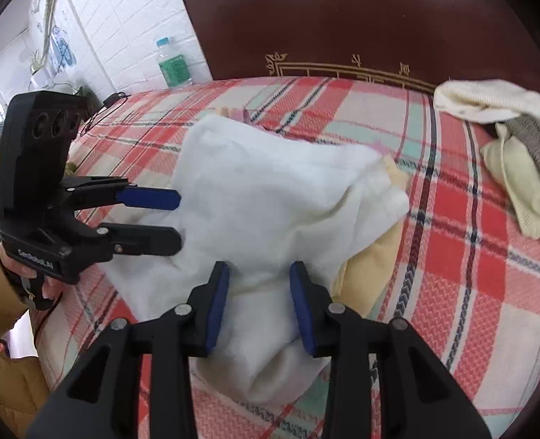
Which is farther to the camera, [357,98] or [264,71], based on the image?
[264,71]

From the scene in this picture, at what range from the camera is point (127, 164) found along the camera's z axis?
26.8 centimetres

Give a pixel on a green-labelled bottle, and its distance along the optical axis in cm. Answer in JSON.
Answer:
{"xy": [173, 66], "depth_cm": 38.9}

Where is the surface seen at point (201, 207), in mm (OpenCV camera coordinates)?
(-48, -8, 150)

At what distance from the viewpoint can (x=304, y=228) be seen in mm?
121

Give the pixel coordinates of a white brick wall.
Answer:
[125,34]

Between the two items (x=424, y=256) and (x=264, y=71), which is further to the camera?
(x=264, y=71)

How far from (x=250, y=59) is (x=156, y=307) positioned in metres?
0.414

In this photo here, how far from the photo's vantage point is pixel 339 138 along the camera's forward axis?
18.8 centimetres

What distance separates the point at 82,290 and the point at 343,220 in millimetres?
246

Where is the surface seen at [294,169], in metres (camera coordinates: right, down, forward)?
(0.016, -0.032, 0.137)

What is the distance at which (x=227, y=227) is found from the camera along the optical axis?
132 millimetres

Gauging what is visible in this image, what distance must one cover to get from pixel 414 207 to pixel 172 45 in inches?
22.94

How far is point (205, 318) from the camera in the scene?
7.3cm

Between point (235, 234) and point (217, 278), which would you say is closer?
point (217, 278)

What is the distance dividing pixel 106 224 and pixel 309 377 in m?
0.136

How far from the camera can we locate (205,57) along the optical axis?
362 millimetres

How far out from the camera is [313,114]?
0.217m

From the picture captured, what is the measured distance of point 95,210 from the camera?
0.746 ft
